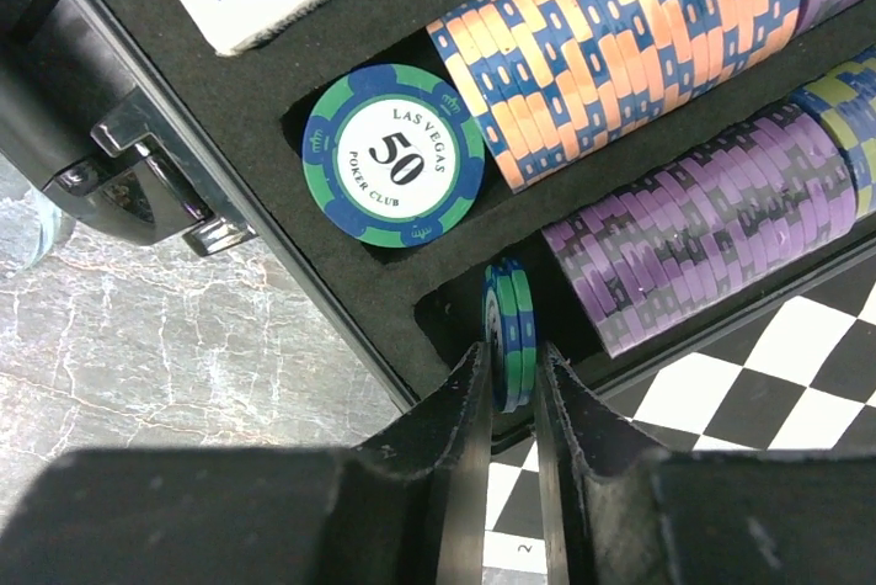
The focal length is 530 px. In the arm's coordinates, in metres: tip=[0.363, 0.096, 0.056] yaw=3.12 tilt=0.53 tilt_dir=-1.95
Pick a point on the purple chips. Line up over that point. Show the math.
Purple chips: at (703, 228)
Where the gripper would land: (513, 350)
Gap right in the picture: about 0.040 m
Gap up in the picture: about 0.040 m
Picture right, in the arm's axes = (cos(yaw), sin(yaw)) = (cos(3.12), sin(3.12)) = (-1.000, 0.022)
Picture up, in the arm's axes = (-sin(yaw), cos(yaw)) = (-0.022, -1.000)
Move = gap right * picture right + gap up * picture up = 0.040 * (-1.000, 0.022) + 0.040 * (-0.022, -1.000) = (-0.041, -0.039) m
Goal = tip + move = (0.363, 0.096) + (-0.041, -0.039) = (0.322, 0.057) m
Distance to move = sqrt((-0.041)^2 + (-0.039)^2) = 0.057 m
Lined up before the move (within 0.02 m)? 0.057 >= 0.02, so no
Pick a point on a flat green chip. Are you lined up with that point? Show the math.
Flat green chip: at (394, 154)
Where the gripper would land: (513, 350)
Gap right in the picture: about -0.028 m
Gap up in the picture: about 0.056 m
Picture right, in the arm's axes = (cos(yaw), sin(yaw)) = (cos(3.12), sin(3.12)) = (-1.000, 0.022)
Picture up, in the arm's axes = (-sin(yaw), cos(yaw)) = (-0.022, -1.000)
Move = gap right * picture right + gap up * picture up = -0.028 * (-1.000, 0.022) + 0.056 * (-0.022, -1.000) = (0.027, -0.057) m
Goal = tip + move = (0.363, 0.096) + (0.027, -0.057) = (0.390, 0.039) m
Distance to move = sqrt(0.027^2 + (-0.057)^2) = 0.063 m
Lined up (within 0.02 m)? 0.063 >= 0.02, so no
